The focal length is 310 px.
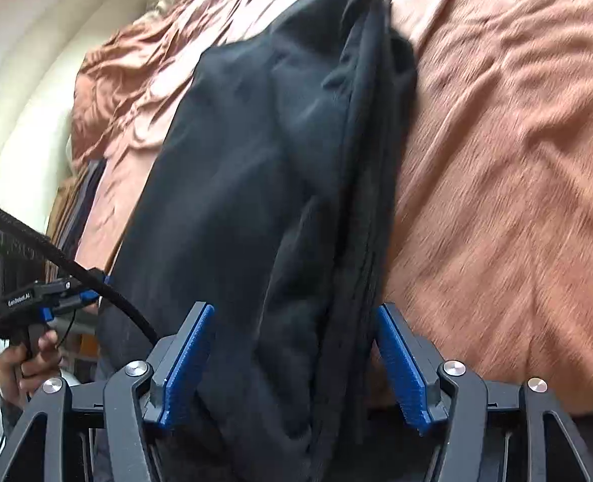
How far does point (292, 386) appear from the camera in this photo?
5.01 inches

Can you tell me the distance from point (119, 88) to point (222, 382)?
36.57 inches

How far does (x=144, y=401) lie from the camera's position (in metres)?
0.071

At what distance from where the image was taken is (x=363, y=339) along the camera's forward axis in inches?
5.01

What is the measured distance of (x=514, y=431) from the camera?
0.060m

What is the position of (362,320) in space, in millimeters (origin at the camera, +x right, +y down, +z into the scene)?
(27, 33, 129)

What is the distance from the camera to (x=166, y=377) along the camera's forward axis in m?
0.078

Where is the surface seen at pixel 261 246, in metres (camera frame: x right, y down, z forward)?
(-0.018, 0.003, 0.163)

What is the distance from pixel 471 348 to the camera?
0.109 metres

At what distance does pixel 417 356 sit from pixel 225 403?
100 millimetres

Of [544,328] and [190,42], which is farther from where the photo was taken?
[190,42]

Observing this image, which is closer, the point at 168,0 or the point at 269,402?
the point at 269,402

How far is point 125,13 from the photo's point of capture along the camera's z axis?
1205 millimetres

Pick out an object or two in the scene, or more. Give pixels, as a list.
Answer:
- garment [279, 192]
- braided cable [23, 237]

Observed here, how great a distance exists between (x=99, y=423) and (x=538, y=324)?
0.484 ft

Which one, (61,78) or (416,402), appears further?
(61,78)

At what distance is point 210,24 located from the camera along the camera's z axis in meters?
0.540

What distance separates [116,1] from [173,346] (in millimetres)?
1926
